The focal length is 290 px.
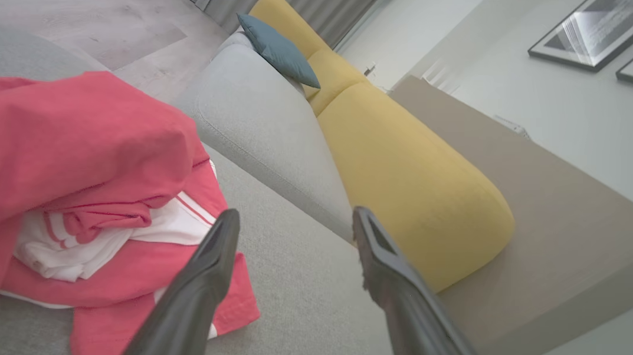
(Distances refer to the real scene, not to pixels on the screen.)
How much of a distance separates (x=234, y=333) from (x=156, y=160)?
155 millimetres

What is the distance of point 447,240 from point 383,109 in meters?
0.660

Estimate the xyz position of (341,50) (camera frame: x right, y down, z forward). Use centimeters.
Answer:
(27.2, -141.5, 328.4)

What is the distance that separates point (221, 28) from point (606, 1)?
10.247 feet

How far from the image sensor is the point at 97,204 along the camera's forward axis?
0.163m

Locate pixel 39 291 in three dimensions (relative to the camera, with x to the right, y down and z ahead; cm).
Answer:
(-15.3, 6.3, 14.0)

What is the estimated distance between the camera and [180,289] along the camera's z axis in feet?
0.218

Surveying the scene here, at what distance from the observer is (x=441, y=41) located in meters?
1.840

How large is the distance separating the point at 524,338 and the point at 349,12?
11.740 feet

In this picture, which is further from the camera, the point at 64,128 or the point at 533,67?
the point at 533,67

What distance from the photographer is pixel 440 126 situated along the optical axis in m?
1.409

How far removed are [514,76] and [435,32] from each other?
1.936 ft

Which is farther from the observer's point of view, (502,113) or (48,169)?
(502,113)

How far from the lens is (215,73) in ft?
2.785

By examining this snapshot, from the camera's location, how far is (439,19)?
6.627 feet

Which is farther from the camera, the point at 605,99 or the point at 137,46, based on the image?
the point at 137,46

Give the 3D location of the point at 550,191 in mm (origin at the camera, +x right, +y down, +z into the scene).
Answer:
(694, 41, 882)

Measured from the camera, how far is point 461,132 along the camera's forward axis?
129.0 centimetres

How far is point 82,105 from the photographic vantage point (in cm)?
14.1

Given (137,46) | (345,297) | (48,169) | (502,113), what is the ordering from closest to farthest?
(48,169) < (345,297) < (137,46) < (502,113)

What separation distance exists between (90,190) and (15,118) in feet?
0.198

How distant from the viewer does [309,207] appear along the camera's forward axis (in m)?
0.712

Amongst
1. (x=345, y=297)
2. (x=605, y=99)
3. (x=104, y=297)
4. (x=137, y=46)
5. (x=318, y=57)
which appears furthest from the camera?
(x=318, y=57)
